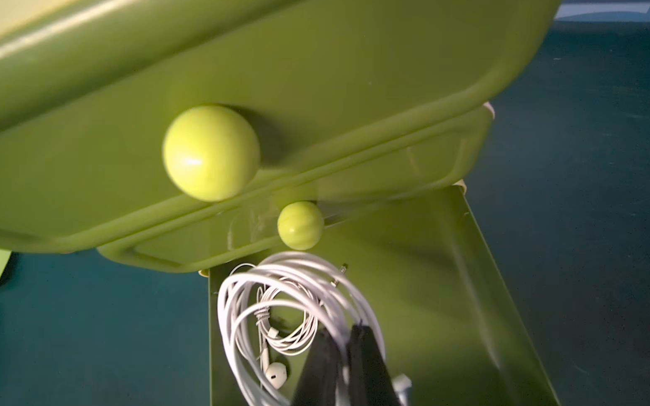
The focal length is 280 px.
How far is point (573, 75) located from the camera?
25.9 cm

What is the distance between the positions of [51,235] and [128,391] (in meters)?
0.231

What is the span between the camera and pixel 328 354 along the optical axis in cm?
7.9

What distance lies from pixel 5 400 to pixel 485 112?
46.9 cm

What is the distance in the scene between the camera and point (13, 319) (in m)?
0.328

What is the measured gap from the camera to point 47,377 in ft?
0.946

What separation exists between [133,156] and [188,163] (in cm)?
2.5

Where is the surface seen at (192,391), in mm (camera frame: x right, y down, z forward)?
(-112, 147, 246)

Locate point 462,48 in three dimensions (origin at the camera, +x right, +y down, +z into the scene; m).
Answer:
(0.035, -0.037, 0.070)

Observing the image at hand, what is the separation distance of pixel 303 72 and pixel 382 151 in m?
0.048

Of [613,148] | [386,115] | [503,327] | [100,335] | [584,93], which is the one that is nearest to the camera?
[386,115]

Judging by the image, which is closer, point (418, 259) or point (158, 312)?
point (418, 259)

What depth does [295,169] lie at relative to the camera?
0.329 ft

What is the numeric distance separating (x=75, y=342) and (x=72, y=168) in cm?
31.8

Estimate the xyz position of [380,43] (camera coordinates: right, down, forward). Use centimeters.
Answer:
(1.3, -3.4, 6.3)

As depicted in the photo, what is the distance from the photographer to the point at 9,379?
0.981 ft

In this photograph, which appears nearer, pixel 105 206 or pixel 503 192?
pixel 105 206

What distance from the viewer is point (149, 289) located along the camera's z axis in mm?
296

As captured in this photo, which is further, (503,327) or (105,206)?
(503,327)

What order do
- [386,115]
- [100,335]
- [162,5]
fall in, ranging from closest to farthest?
[162,5] → [386,115] → [100,335]

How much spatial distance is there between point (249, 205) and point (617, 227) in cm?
26.7

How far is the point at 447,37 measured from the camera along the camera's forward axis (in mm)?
66

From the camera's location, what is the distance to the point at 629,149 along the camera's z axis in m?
0.223
